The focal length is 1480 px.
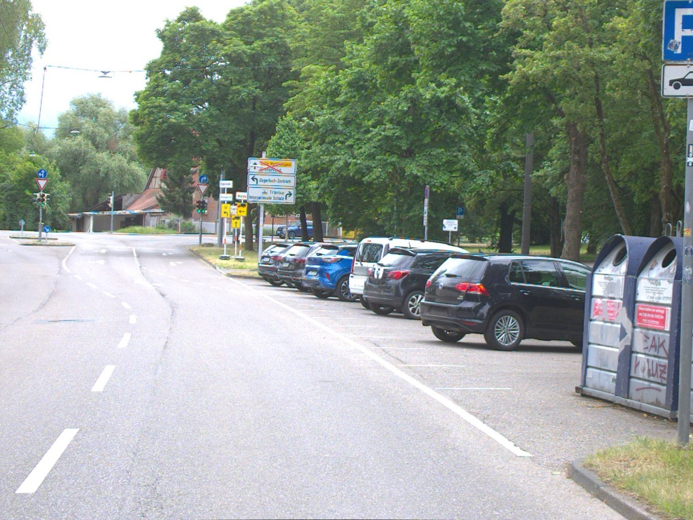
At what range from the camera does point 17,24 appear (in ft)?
143

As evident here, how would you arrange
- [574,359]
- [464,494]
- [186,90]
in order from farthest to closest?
1. [186,90]
2. [574,359]
3. [464,494]

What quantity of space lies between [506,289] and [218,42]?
195 ft

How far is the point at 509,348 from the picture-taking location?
21962 millimetres

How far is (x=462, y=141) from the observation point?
167 feet

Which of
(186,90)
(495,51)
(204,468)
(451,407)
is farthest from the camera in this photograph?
(186,90)

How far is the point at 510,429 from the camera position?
489 inches

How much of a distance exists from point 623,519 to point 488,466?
6.82 ft

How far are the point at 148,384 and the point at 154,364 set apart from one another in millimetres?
2459

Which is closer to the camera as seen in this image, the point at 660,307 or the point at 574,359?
the point at 660,307

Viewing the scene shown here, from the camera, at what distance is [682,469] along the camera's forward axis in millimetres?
8967

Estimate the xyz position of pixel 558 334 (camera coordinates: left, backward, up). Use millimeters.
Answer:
(-3186, -22338, -1109)

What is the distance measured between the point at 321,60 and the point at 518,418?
2423 inches

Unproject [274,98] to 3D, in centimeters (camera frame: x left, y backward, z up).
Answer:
(382, -7883, 853)

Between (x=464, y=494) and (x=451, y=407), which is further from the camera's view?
(x=451, y=407)

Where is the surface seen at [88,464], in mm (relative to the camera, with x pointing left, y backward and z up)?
(1792, -10275, -1412)

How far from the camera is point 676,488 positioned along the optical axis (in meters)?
8.47

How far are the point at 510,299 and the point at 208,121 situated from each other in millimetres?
57394

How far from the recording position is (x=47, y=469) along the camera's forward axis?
10.2m

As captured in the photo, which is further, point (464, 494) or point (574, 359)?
point (574, 359)

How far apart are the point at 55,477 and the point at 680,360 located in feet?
20.2

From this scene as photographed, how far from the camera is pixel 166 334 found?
79.2ft

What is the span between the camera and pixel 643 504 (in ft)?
27.5
